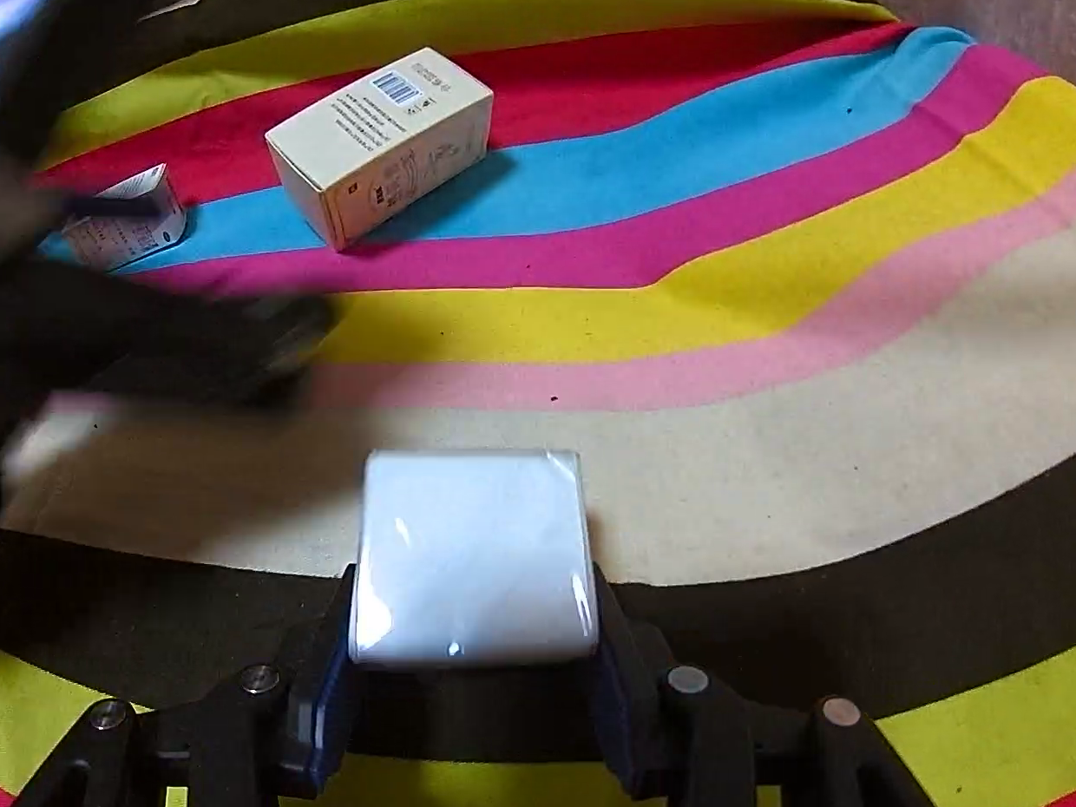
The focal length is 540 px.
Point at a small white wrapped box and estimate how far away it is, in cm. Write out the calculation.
Position in the image: (475, 554)
Edge pixels: (357, 560), (592, 558)
Apparent span = √((592 − 357)² + (560 − 558)²) = 235 px
Real span ≈ 4.4 cm
Distance from the camera = focal length × real span ÷ apparent span = 540 × 4.4 ÷ 235 = 10.1 cm
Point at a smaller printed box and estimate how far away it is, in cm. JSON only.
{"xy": [132, 233], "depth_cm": 25.2}
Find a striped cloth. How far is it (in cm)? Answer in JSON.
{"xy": [869, 255], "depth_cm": 13.5}
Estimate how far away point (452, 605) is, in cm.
9.2
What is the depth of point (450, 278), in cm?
22.0
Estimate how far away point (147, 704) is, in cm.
10.9
